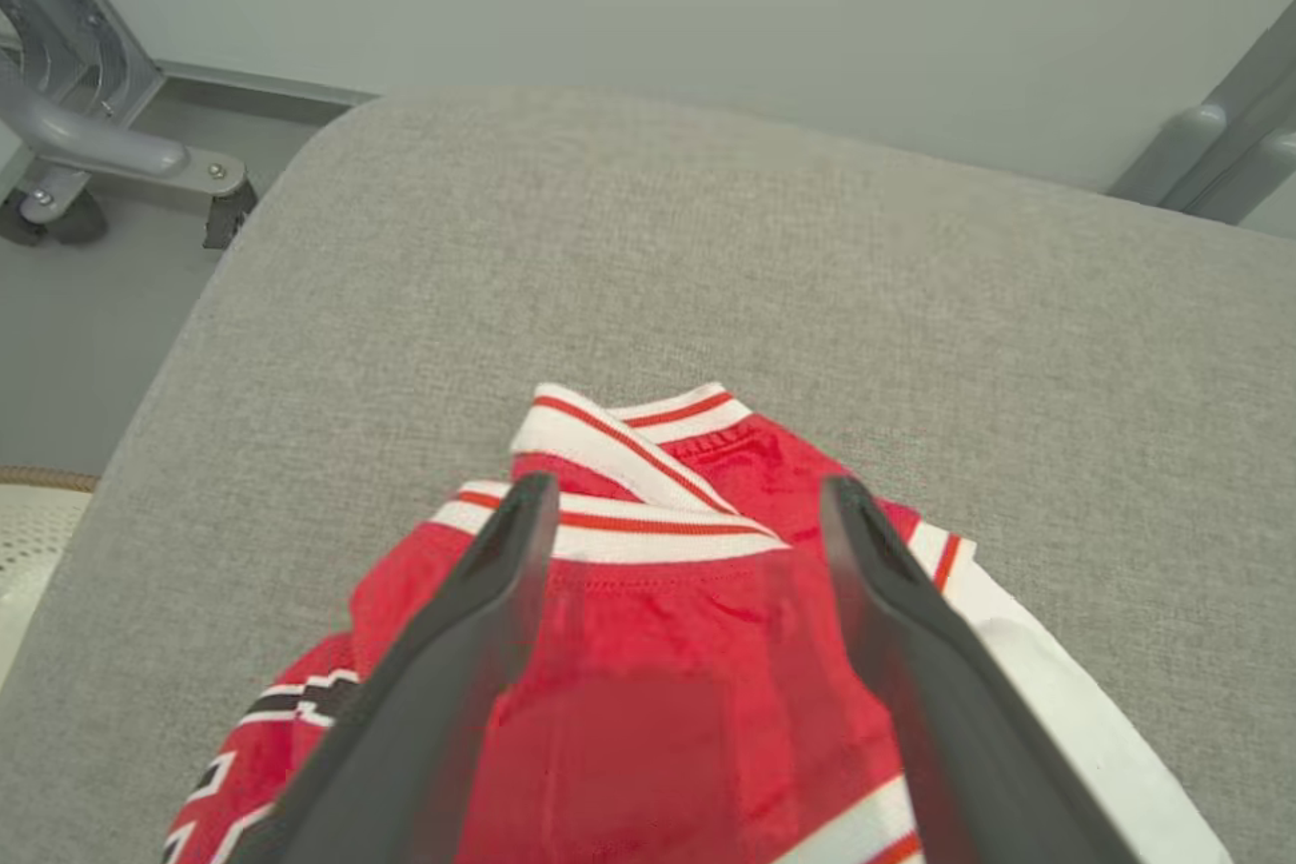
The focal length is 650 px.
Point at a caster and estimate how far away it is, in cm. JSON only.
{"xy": [227, 202], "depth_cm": 62.6}
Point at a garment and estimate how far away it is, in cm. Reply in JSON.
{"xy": [690, 823], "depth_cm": 12.1}
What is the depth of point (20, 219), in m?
0.606
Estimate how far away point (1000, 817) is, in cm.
6.1
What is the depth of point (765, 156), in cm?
27.2
